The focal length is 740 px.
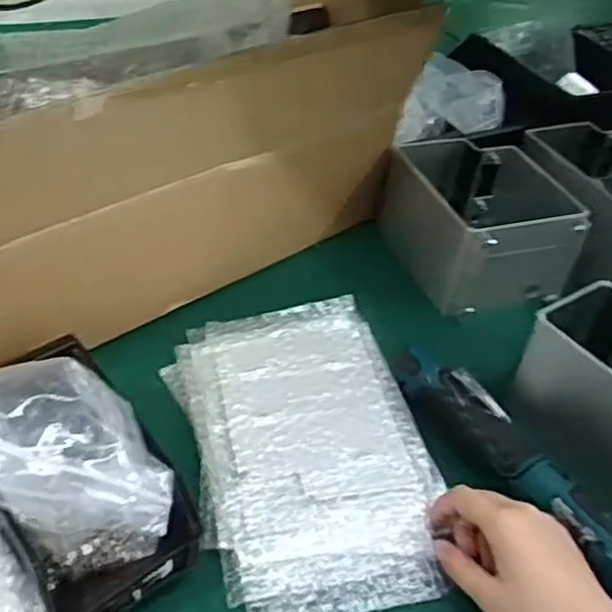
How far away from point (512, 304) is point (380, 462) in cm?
22.1

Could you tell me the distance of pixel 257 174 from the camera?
0.626 metres

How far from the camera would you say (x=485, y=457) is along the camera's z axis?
22.96 inches

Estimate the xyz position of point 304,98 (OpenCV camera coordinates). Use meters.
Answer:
(-0.001, -0.194, 0.676)

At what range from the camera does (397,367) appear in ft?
2.079

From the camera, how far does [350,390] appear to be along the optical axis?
0.598 meters

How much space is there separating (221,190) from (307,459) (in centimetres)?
22.8

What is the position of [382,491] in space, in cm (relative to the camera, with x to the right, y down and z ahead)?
(5.2, 12.8, 55.1)

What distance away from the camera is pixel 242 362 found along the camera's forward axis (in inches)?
24.53

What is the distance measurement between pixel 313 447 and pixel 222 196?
21.8 cm

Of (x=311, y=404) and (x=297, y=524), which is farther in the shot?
(x=311, y=404)

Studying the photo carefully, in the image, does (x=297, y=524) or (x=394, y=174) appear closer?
(x=297, y=524)

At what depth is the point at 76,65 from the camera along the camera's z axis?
57.1 cm

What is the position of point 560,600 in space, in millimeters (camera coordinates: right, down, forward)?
(149, 171, 487)

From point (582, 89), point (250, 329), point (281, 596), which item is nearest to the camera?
point (281, 596)

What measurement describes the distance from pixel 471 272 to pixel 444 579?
0.267 m

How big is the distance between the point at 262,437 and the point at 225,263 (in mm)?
168

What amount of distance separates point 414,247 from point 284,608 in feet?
1.209

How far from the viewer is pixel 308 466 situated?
558 millimetres

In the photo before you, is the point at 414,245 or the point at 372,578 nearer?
the point at 372,578

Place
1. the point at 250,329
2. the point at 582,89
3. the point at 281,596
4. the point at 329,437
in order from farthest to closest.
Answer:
the point at 582,89
the point at 250,329
the point at 329,437
the point at 281,596

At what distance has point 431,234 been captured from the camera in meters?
0.709

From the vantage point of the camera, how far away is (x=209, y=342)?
64.1 centimetres
